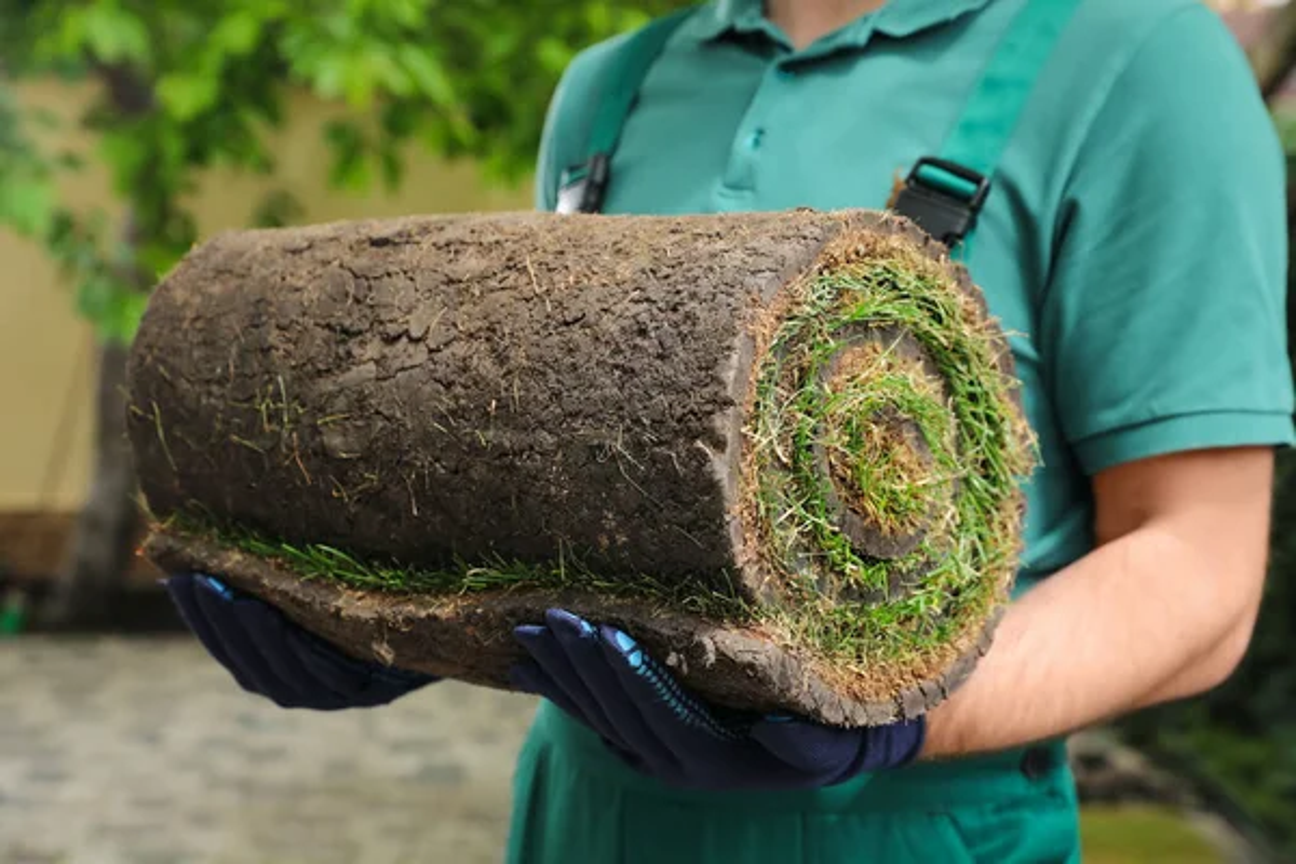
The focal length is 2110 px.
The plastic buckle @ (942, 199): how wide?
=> roughly 45 mm
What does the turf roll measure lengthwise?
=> roughly 477 mm
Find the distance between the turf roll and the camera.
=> roughly 1084 mm
